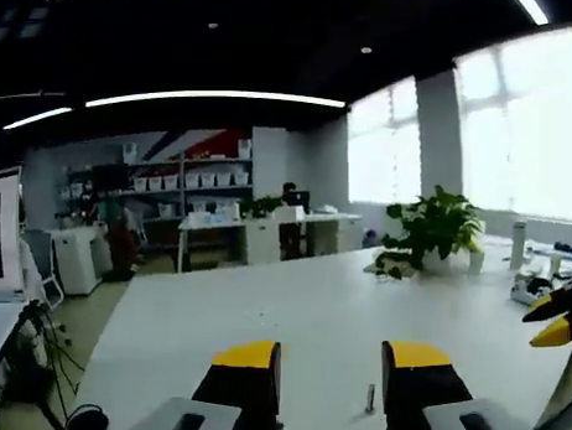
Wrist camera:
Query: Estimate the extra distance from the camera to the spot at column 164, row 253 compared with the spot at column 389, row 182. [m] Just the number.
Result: 1.26
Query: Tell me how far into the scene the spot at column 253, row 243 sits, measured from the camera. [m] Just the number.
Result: 3.13
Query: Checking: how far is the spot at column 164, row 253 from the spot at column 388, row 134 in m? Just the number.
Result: 4.49
